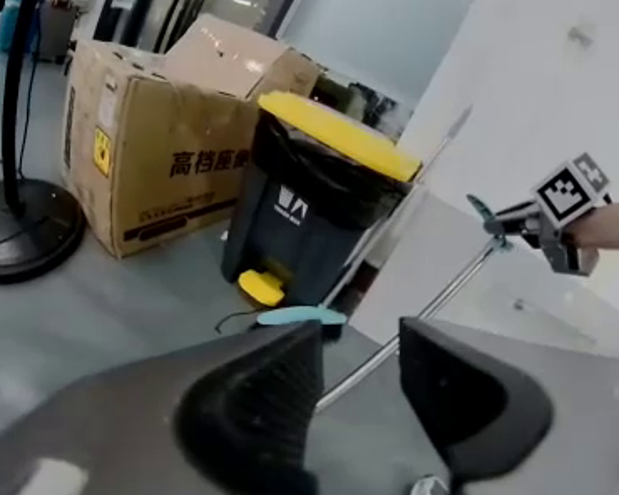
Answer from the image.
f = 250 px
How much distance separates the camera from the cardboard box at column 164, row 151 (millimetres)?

Approximately 578 millimetres

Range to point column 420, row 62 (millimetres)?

Approximately 850 millimetres

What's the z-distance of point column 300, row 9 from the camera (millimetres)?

Approximately 1000 millimetres

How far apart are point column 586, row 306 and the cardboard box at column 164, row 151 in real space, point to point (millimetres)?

Approximately 1190 millimetres

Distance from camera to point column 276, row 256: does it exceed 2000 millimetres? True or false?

False

